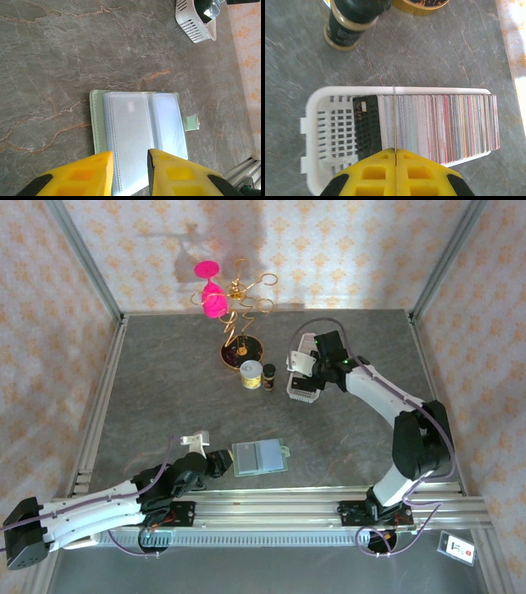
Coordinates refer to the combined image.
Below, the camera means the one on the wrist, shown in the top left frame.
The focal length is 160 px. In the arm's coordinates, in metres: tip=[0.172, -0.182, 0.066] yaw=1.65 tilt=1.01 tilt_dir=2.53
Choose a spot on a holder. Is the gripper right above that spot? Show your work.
Holder: at (138, 122)
Where the gripper would land: (81, 153)
Gap right in the picture ≈ 0.057 m
Gap up in the picture ≈ 0.029 m
Picture right, in the arm's axes = (cos(yaw), sin(yaw)) = (cos(1.65), sin(1.65)) = (-0.079, 0.997)
Picture up, in the arm's axes = (-sin(yaw), cos(yaw)) = (-0.997, -0.079)
Move = gap right × picture right + gap up × picture up = 0.057 × (-0.079, 0.997) + 0.029 × (-0.997, -0.079) = (-0.033, 0.055) m
Goal = tip + move = (0.172, -0.182) + (-0.033, 0.055) = (0.139, -0.127) m
Distance to move = √((-0.033)² + 0.055²) = 0.064 m
Lined up (within 0.02 m)? 0.064 ≥ 0.02, so no
